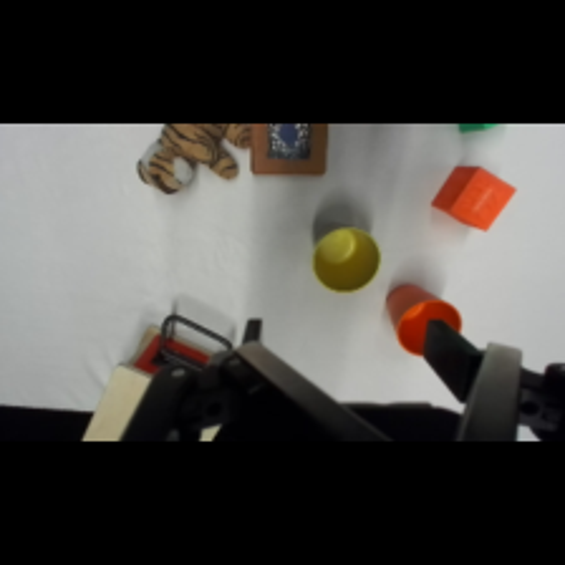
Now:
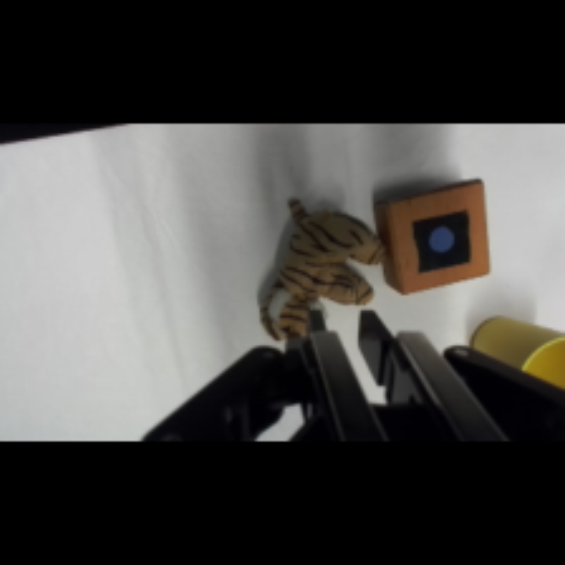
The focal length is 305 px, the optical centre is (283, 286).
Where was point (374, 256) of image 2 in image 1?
[238, 137]
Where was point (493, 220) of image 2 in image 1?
[348, 139]
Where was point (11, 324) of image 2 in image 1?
out of view
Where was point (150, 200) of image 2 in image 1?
out of view
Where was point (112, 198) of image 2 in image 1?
out of view
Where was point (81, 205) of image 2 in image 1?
out of view
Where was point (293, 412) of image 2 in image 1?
[166, 261]
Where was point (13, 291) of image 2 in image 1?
out of view
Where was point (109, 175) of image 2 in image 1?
out of view
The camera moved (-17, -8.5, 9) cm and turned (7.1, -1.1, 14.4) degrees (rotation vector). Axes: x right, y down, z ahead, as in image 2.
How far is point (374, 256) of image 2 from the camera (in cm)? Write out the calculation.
Same point in image 1: (238, 137)
Lens distortion: small
Corrected for the turn = (238, 137) rotated by (-7.1, 1.1, -14.4) degrees = (217, 195)
Shift in x = 217 - 374 = -157 px
Pixels from centre = 217 - 283 = -66 px
Depth = (focal length * move right - pixels from centre * move ahead) / shift = (305 * (-17) - (-66) * 9) / (-157) = (-5185 - (-594)) / (-157) = -4591 / (-157) = 29.2 cm
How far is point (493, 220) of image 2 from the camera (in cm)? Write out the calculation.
Same point in image 1: (348, 139)
Lens distortion: small
Corrected for the turn = (348, 139) rotated by (-7.1, 1.1, -14.4) degrees = (318, 171)
Shift in x = 318 - 493 = -175 px
Pixels from centre = 318 - 283 = 35 px
Depth = (focal length * move right - pixels from centre * move ahead) / shift = (305 * (-17) - 35 * 9) / (-175) = (-5185 - 315) / (-175) = -5500 / (-175) = 31.4 cm
